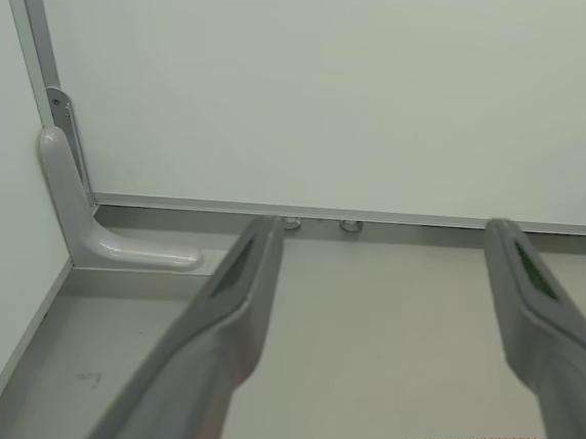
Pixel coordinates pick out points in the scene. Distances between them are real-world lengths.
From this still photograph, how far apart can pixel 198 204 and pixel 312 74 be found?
26.6 cm

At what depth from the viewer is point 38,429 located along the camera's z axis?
569mm

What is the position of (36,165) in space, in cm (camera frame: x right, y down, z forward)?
(-26.1, -5.6, 54.8)

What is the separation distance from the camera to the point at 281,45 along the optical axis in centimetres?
60.5

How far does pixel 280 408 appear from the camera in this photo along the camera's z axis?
590mm

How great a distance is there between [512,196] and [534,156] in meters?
0.076

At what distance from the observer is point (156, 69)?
2.075 ft

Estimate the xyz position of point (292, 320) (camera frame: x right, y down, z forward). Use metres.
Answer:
(0.002, 0.139, 0.690)

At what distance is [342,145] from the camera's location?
2.258 feet

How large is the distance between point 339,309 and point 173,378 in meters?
0.650

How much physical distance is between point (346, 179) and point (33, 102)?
393 millimetres

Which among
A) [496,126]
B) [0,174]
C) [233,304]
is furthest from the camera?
[496,126]

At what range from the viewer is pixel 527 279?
0.082 meters

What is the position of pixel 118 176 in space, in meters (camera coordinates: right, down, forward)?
(-0.240, -0.061, 0.734)

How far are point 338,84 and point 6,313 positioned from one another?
0.439m

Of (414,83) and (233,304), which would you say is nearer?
(233,304)

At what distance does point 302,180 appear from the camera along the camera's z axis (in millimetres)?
726

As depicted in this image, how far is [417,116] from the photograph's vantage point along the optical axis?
654 mm

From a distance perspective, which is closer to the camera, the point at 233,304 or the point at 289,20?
the point at 233,304

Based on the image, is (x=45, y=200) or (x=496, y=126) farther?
(x=496, y=126)

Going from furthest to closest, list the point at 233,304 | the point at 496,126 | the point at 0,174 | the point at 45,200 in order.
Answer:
the point at 496,126, the point at 45,200, the point at 0,174, the point at 233,304

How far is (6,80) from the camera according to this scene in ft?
1.572

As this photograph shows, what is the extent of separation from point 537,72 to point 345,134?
267mm
